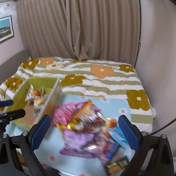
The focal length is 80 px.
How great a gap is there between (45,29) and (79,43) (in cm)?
71.2

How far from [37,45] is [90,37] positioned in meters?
1.008

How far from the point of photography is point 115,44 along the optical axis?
3.913 feet

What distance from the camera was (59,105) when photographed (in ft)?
1.460

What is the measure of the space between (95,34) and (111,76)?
0.714m

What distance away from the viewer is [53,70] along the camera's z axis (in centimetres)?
105.3

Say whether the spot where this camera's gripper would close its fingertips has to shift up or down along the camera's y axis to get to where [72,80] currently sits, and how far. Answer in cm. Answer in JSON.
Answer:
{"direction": "up", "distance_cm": 11.8}

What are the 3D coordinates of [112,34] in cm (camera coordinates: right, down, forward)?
(39.8, -85.5, 108.3)

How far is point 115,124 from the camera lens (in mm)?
302

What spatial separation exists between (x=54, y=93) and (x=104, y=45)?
1.198 meters

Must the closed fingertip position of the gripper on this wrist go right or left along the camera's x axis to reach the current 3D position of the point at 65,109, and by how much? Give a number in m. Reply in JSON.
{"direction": "left", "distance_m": 0.092}

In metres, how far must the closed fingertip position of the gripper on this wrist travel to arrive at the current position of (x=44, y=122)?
0.064

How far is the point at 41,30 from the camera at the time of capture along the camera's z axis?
3.506ft

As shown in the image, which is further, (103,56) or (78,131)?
(103,56)

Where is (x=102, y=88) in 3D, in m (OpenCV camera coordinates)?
(0.135, 0.004, 0.795)

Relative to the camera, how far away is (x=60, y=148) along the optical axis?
270 mm

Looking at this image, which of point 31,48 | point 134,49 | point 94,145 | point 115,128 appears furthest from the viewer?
point 31,48

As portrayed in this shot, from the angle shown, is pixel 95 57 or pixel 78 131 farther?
pixel 95 57

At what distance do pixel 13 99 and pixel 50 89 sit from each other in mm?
261

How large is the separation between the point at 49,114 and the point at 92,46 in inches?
47.55

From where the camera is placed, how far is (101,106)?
1.426ft

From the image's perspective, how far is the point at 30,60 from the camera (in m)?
1.324

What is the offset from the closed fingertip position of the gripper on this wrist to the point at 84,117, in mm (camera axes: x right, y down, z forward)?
(-7, 65, 169)

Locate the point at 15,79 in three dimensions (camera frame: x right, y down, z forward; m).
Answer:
(-1.033, -0.135, 0.854)

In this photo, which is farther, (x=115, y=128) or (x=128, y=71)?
(x=128, y=71)

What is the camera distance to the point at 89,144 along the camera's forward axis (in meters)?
0.223

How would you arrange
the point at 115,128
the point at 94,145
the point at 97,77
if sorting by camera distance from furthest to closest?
the point at 97,77 > the point at 115,128 > the point at 94,145
